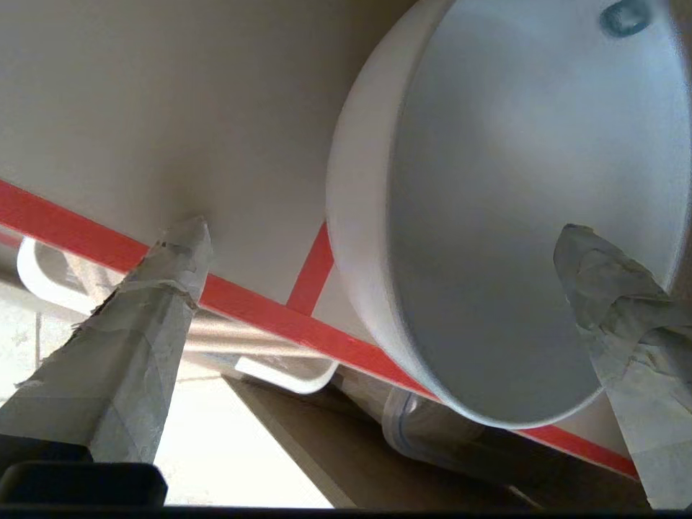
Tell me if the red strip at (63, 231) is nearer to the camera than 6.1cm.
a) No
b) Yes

a

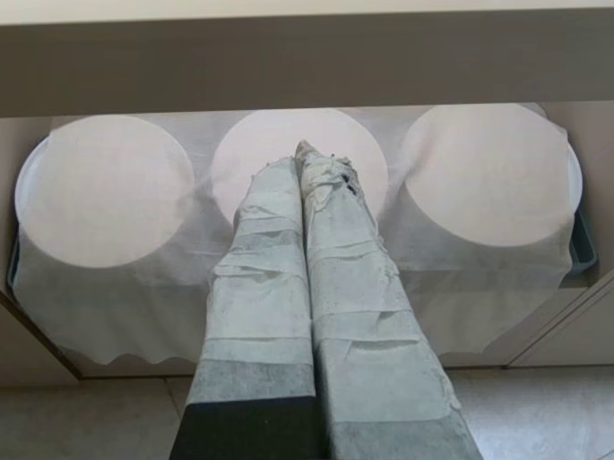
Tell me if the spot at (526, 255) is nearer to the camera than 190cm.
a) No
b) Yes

b

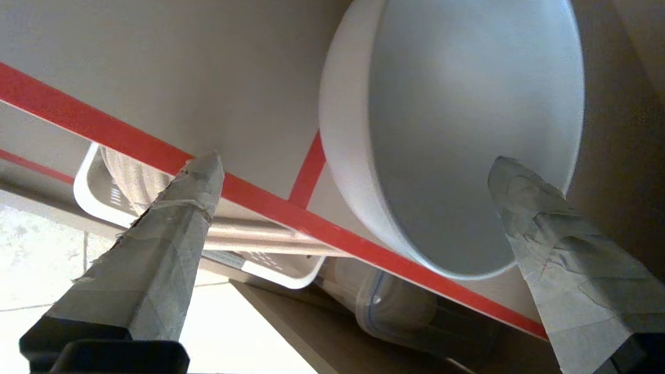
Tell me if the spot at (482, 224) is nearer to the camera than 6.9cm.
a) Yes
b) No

b

